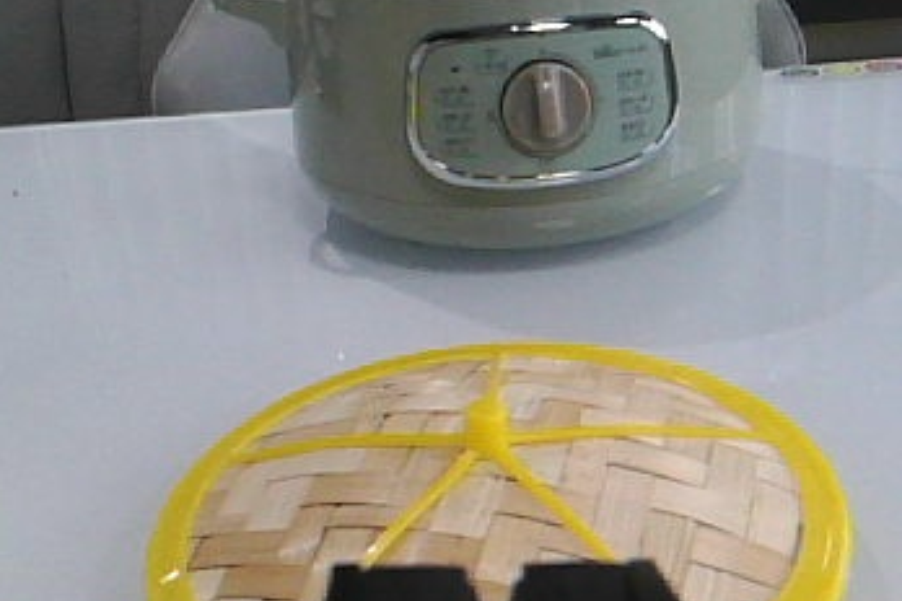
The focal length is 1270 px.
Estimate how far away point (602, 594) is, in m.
0.11
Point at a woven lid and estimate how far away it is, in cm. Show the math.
Location: (517, 503)
Edge pixels: (146, 570), (848, 510)
Apparent span = sqrt((848 - 146)^2 + (570 - 510)^2) = 705 px
Actual span: about 21.7 cm
Distance from the camera = focal length * actual span / apparent span = 1270 * 21.7 / 705 = 39.1 cm
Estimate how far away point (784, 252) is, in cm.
61.3
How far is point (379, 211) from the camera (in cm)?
61.3
